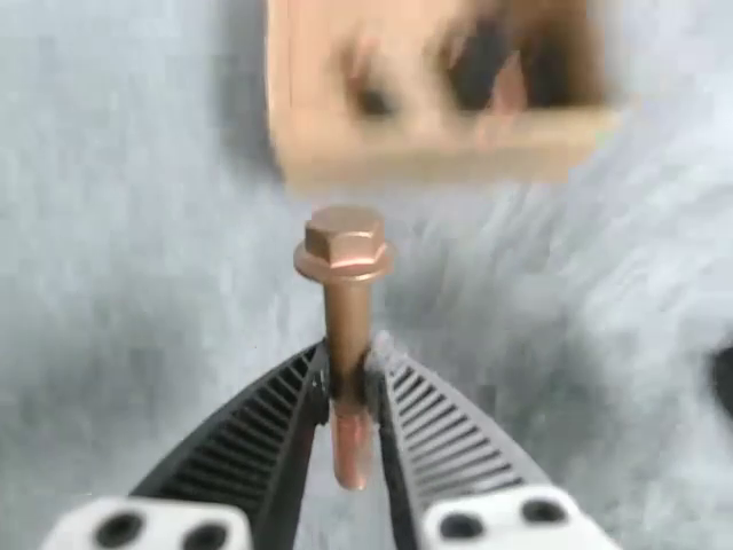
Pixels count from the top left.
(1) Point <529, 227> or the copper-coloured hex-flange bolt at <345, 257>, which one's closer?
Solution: the copper-coloured hex-flange bolt at <345, 257>
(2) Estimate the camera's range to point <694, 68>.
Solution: It's roughly 25.8 cm from the lens.
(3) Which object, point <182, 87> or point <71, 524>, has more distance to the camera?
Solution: My answer is point <182, 87>.
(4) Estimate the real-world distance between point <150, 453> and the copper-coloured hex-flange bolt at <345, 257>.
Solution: I get 17.5 cm.
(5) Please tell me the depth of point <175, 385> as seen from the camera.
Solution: It's about 23.4 cm away.
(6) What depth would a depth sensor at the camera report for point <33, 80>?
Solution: 26.0 cm, roughly.
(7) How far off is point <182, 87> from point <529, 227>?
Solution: ~18.5 cm
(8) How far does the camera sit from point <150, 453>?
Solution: It's roughly 22.9 cm from the lens.
